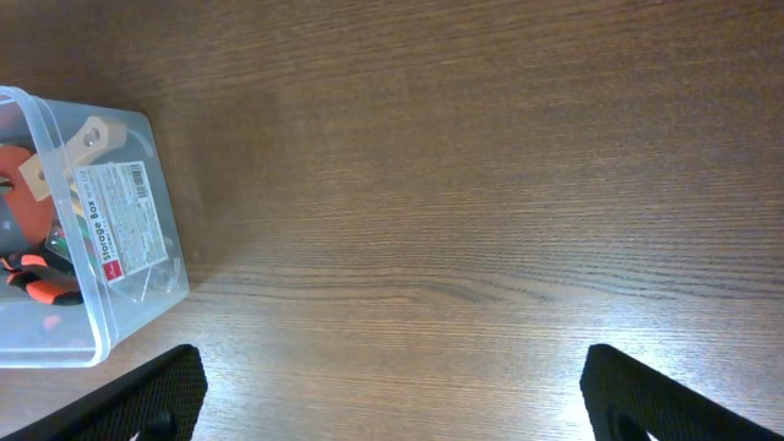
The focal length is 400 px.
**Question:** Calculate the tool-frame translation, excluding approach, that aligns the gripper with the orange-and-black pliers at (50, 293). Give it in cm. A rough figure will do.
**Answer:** left by 32cm, then down by 15cm

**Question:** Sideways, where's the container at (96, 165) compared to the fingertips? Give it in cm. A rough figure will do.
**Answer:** left by 20cm

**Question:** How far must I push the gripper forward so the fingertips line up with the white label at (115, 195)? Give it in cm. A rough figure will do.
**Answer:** 19cm

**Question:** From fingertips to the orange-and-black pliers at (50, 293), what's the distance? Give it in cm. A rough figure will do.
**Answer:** 43cm

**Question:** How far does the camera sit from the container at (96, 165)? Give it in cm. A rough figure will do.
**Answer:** 27cm

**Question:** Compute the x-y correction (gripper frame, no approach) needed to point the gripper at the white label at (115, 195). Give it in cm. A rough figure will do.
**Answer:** left by 19cm, then down by 3cm

